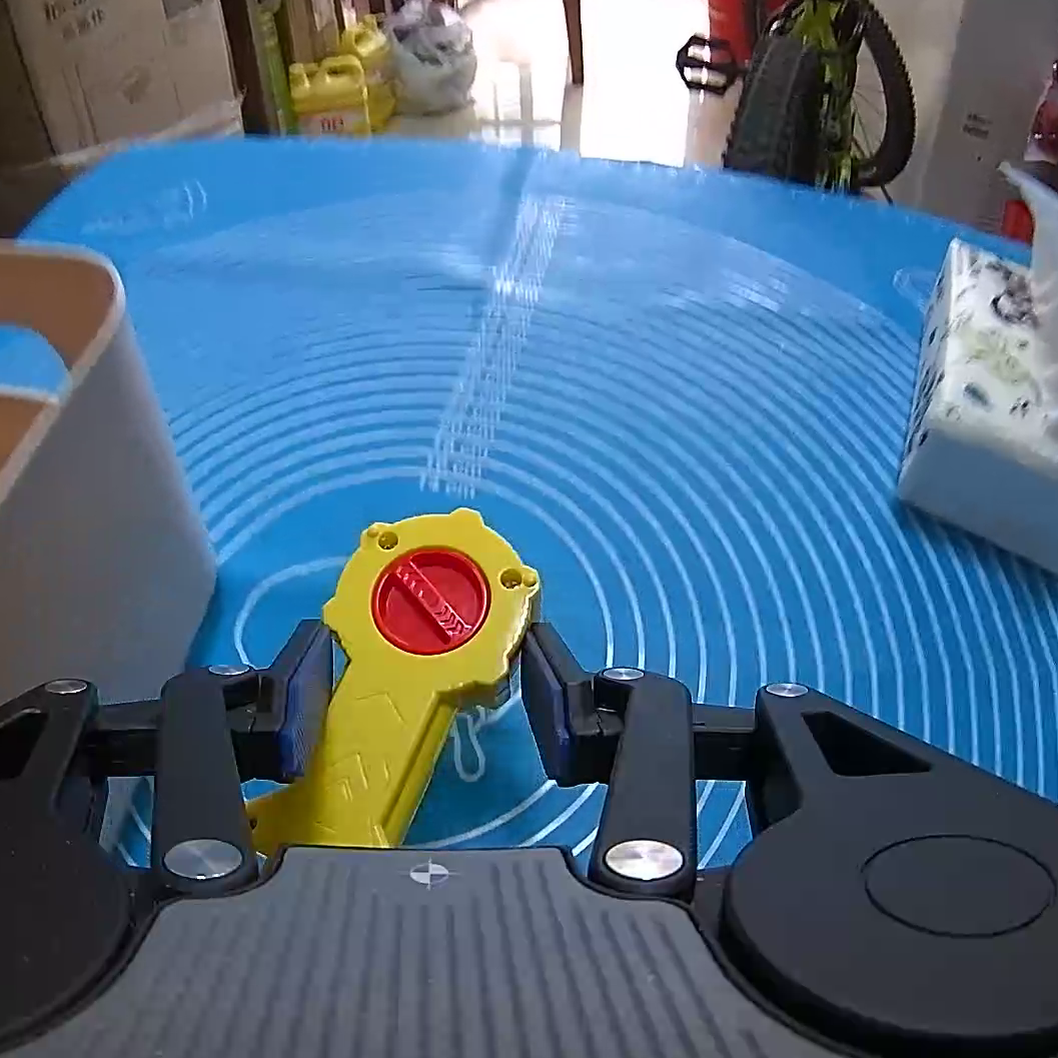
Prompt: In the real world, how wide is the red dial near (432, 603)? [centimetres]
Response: 2.3 centimetres

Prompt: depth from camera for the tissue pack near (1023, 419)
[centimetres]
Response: 19.7 centimetres

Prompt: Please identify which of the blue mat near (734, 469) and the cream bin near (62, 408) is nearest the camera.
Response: The cream bin

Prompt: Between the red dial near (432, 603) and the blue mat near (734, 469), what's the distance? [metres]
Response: 0.168 metres

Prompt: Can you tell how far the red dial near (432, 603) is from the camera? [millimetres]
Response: 140 millimetres

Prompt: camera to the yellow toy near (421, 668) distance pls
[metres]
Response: 0.130 metres

